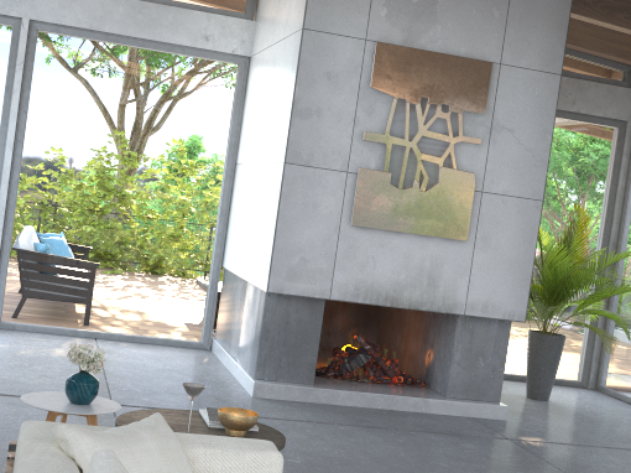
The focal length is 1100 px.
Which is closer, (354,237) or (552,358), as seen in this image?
(354,237)

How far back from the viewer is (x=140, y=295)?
32.4 feet

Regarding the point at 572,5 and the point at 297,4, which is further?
the point at 572,5

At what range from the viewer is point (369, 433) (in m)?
7.21

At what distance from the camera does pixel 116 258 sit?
9.79 metres

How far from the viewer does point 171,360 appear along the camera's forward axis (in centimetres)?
908

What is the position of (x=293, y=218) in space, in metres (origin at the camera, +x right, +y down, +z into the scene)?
(-0.16, -0.13, 7.94)

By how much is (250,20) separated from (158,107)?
1.13 meters

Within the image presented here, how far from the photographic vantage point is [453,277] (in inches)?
325

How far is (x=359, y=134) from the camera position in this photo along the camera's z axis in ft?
26.3

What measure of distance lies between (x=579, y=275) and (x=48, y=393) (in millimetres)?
5786

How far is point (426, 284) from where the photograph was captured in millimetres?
8208

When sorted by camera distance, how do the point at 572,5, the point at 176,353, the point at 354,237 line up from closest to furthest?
1. the point at 354,237
2. the point at 572,5
3. the point at 176,353

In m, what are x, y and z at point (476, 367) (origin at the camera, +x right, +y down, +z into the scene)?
(1.25, 1.01, 8.49)

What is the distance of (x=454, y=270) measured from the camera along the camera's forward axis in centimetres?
826

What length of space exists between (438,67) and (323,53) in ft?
2.85

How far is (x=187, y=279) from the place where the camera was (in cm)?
995

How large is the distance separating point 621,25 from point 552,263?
213cm

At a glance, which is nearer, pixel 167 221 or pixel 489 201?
pixel 489 201

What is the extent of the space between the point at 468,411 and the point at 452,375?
0.98ft

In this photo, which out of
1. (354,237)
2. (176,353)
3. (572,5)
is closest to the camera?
(354,237)

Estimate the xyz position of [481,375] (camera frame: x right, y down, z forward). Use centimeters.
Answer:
(129, 108, 850)

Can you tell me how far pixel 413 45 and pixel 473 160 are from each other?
97cm
